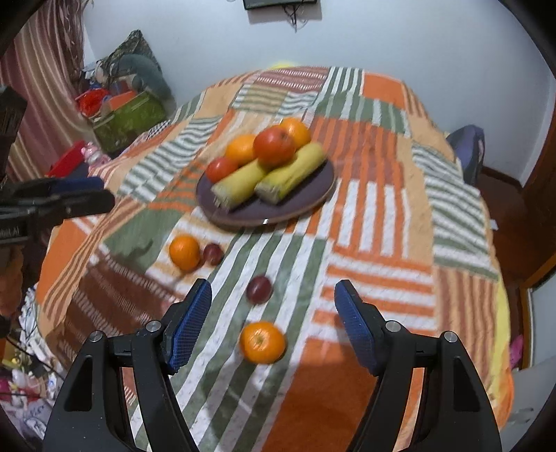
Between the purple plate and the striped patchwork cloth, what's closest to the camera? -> The striped patchwork cloth
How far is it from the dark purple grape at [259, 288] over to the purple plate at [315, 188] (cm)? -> 14.2 centimetres
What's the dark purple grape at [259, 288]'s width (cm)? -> 2.2 centimetres
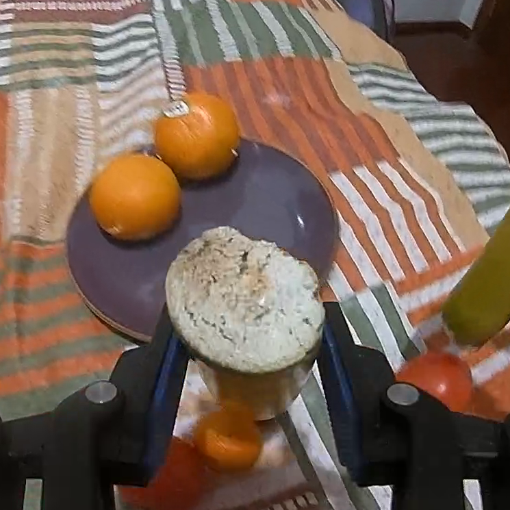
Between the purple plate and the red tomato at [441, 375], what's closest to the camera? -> The red tomato
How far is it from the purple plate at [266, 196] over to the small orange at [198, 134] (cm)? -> 7.1 centimetres
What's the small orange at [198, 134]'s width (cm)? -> 6.6 centimetres
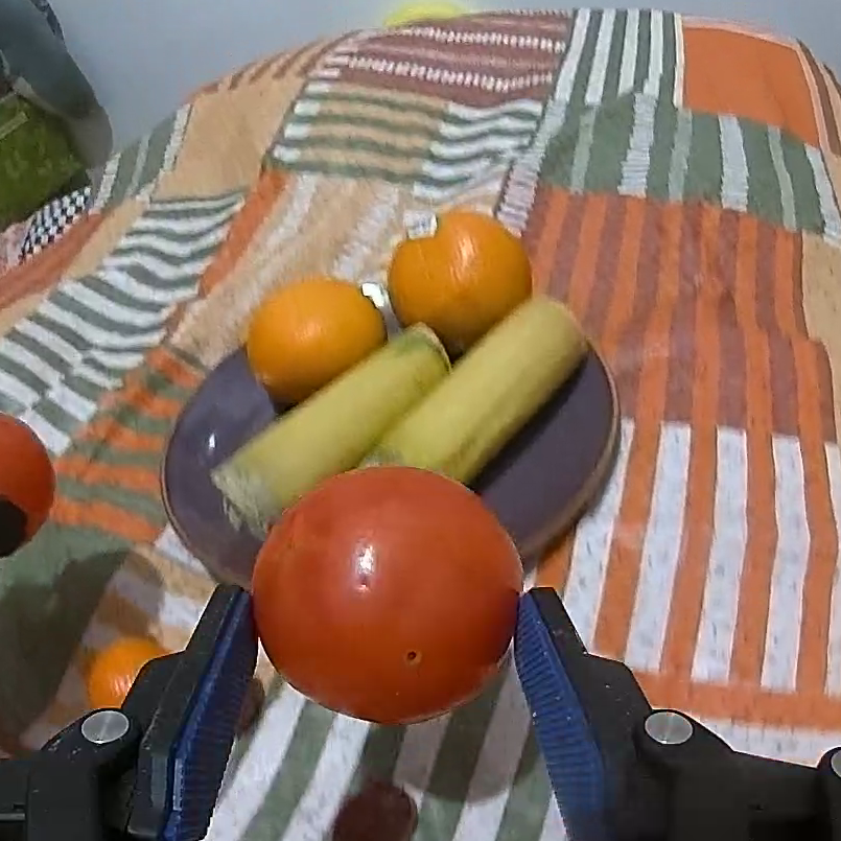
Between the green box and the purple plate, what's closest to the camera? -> The purple plate
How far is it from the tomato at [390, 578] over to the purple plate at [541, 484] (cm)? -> 13.4 centimetres
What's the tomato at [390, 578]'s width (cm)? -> 4.9 centimetres
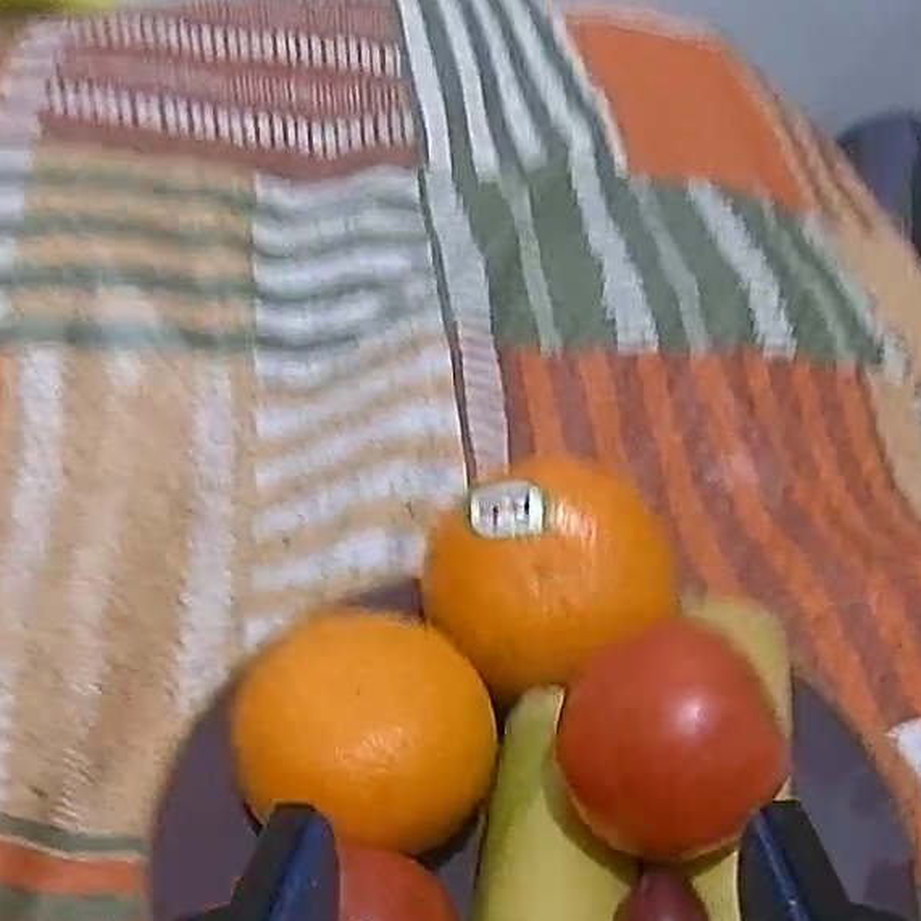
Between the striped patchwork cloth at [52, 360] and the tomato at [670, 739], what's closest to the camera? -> The tomato
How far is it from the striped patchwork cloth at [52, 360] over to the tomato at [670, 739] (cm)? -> 26.4 centimetres
